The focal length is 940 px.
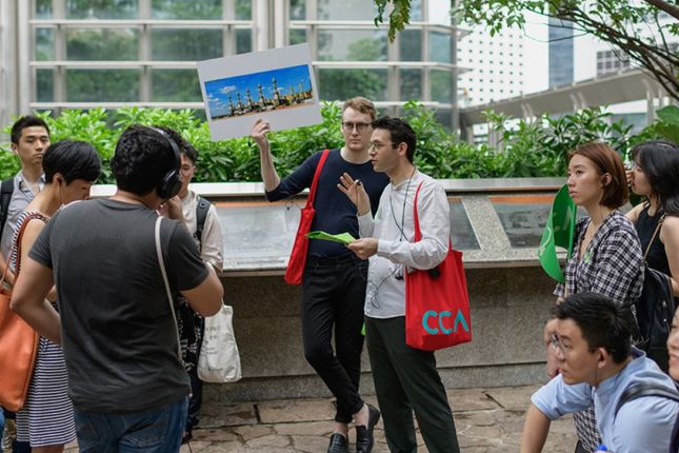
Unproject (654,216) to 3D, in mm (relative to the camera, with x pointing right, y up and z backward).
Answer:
(1618, 51, -4810)

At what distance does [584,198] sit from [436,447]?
1585mm

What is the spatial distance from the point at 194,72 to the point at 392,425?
1370cm

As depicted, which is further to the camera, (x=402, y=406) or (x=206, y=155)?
(x=206, y=155)

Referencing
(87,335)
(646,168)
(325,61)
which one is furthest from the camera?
(325,61)

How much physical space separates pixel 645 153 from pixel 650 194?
0.85 feet

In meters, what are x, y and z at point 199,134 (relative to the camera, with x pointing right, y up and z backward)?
(-1.30, 0.85, -8.70)

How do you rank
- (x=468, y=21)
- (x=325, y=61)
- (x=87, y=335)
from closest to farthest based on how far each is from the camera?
(x=87, y=335), (x=468, y=21), (x=325, y=61)

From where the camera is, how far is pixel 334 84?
18.3 metres

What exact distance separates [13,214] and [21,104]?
500 inches

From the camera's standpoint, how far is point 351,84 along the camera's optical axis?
18.4 metres

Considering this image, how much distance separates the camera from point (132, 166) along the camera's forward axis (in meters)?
3.33

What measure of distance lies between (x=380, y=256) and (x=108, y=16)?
14.5m

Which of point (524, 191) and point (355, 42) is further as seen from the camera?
point (355, 42)

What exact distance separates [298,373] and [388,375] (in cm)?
226

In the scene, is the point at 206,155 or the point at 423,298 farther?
the point at 206,155

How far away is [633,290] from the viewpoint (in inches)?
162

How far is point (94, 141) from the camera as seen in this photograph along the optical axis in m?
8.20

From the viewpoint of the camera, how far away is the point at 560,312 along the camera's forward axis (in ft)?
10.7

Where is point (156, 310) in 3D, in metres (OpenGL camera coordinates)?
(-0.65, -0.30, -3.33)

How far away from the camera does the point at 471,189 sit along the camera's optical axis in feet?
25.9

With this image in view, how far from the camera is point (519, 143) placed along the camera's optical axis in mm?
9068

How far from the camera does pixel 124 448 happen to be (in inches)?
132
